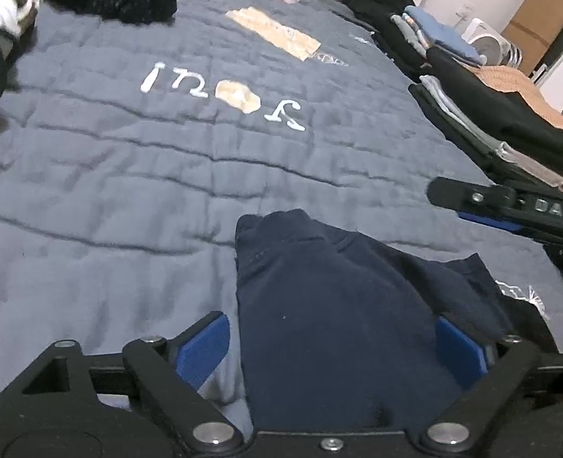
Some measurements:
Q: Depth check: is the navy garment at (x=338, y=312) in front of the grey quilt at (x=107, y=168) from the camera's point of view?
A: yes
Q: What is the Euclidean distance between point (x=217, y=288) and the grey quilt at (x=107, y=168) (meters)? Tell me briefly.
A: The Euclidean distance from point (x=217, y=288) to the grey quilt at (x=107, y=168) measures 0.123 m.
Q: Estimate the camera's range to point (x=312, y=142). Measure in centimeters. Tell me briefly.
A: Measured from the camera, point (x=312, y=142) is 44.1 cm away.
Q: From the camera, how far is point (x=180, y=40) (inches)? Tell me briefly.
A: The distance between the lens and point (x=180, y=40) is 19.3 in.
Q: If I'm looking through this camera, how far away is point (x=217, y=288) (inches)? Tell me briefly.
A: In camera coordinates, point (x=217, y=288) has a depth of 9.6 in.
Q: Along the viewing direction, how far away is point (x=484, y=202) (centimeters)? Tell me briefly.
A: In this image, the depth of point (x=484, y=202) is roughly 18.9 cm.
